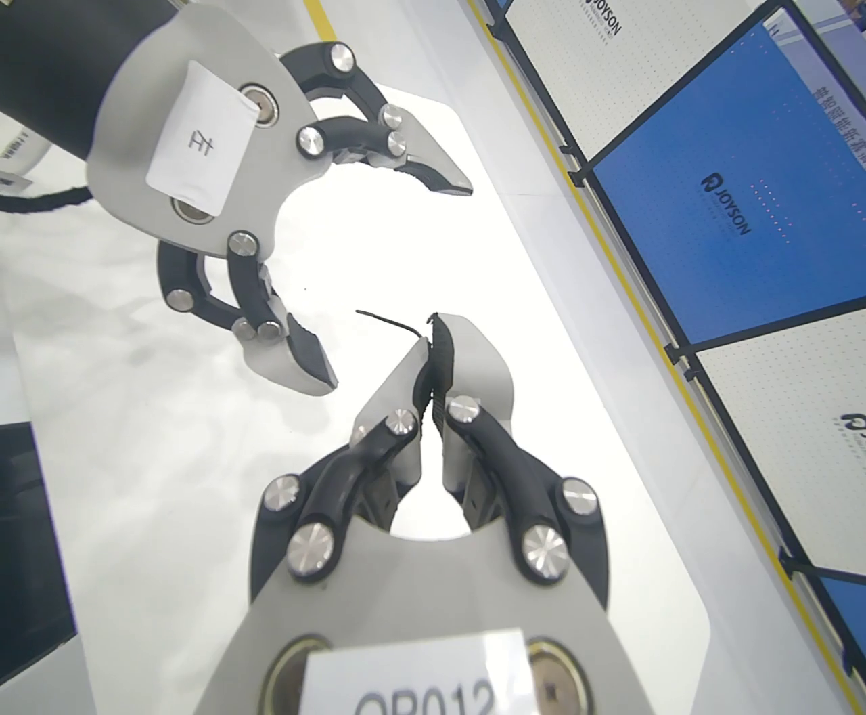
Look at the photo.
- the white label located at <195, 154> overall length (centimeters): 3.9
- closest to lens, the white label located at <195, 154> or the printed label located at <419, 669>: printed label
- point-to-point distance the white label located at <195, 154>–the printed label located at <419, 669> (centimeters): 13.9
